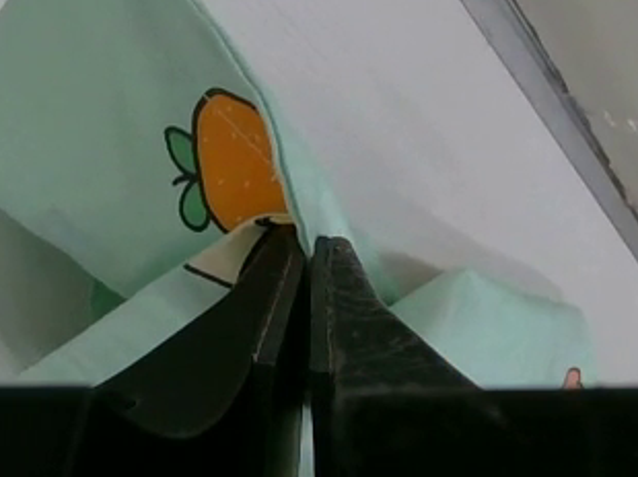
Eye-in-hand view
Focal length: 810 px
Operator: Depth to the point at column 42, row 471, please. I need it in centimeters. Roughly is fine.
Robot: Approx. 3 centimeters.
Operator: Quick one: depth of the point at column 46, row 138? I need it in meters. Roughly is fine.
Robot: Approx. 0.20 meters.
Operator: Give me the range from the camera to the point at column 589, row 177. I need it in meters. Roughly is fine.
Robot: Approx. 0.52 meters.
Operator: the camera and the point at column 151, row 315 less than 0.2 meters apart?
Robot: Yes.
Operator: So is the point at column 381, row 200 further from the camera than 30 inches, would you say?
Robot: No.
